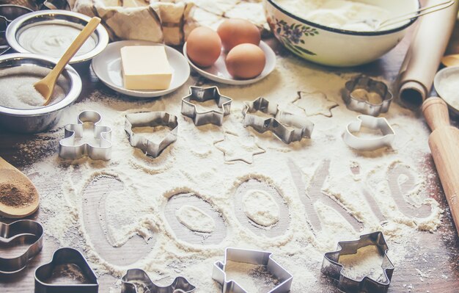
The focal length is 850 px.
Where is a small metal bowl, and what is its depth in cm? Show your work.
Pixel: (56, 20)
Endpoints: (9, 24), (108, 37)
Span in pixels = √((108 − 9)² + (37 − 24)²) = 100 px
Actual span ≈ 12.7 cm
Distance from the camera = focal length × actual span ÷ span in pixels = 850 × 12.7 ÷ 100 = 108.0 cm
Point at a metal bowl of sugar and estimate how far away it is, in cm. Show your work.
Pixel: (55, 34)
Endpoints: (6, 29), (108, 40)
Span in pixels = √((108 − 6)² + (40 − 29)²) = 103 px
Actual span ≈ 13.0 cm
Distance from the camera = focal length × actual span ÷ span in pixels = 850 × 13.0 ÷ 103 = 107.3 cm
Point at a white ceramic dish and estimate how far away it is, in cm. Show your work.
Pixel: (115, 75)
Endpoints: (91, 64), (189, 73)
Span in pixels = √((189 − 91)² + (73 − 64)²) = 98 px
Actual span ≈ 13.0 cm
Distance from the camera = focal length × actual span ÷ span in pixels = 850 × 13.0 ÷ 98 = 112.8 cm
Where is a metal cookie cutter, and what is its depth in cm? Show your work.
Pixel: (277, 121)
Endpoints: (243, 109), (311, 134)
Span in pixels = √((311 − 243)² + (134 − 109)²) = 72 px
Actual span ≈ 9.1 cm
Distance from the camera = focal length × actual span ÷ span in pixels = 850 × 9.1 ÷ 72 = 107.4 cm
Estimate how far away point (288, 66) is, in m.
1.192
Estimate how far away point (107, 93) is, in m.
1.079
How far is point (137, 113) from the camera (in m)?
1.035
